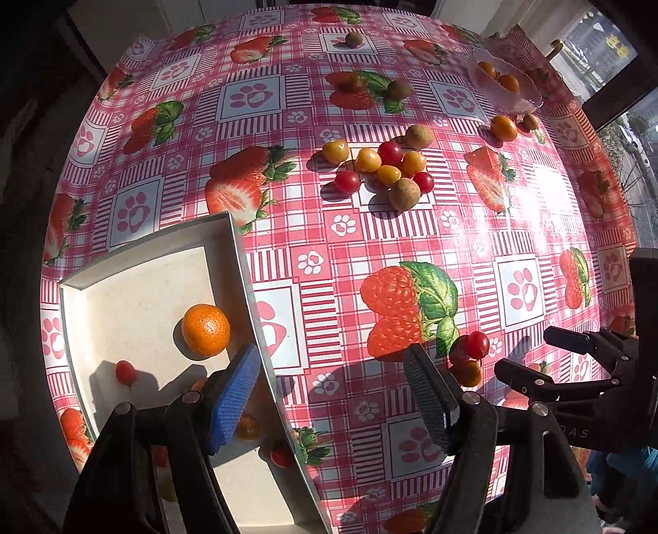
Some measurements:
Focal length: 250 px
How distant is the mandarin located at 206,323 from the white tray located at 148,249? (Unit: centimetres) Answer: About 9.2 centimeters apart.
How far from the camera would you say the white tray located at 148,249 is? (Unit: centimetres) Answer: Its depth is about 17.3 centimeters.
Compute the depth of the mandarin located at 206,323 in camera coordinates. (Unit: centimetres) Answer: About 15.2 centimeters from the camera.
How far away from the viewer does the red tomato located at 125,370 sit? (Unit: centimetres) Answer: About 15.5 centimeters.
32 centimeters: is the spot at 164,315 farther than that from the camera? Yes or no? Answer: no
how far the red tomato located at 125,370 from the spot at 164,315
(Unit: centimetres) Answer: The distance is about 6.5 centimeters.
